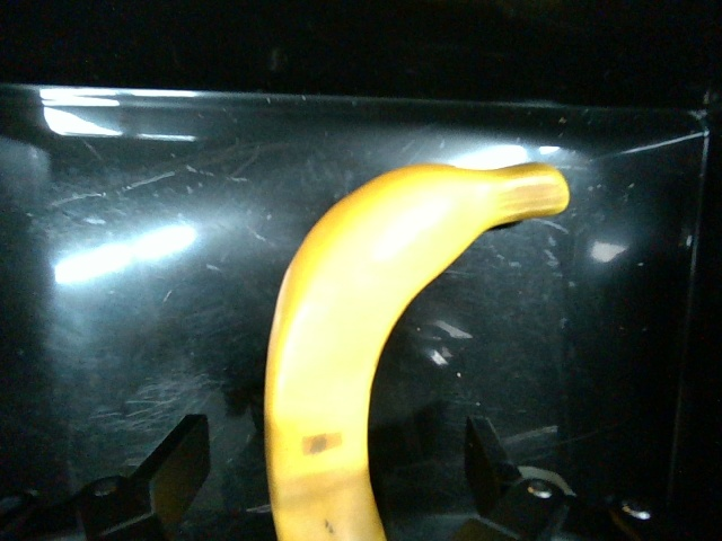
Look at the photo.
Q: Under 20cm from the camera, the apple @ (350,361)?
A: This photo doesn't show any apple.
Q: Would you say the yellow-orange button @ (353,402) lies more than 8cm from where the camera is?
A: This image doesn't seem to have a yellow-orange button in it.
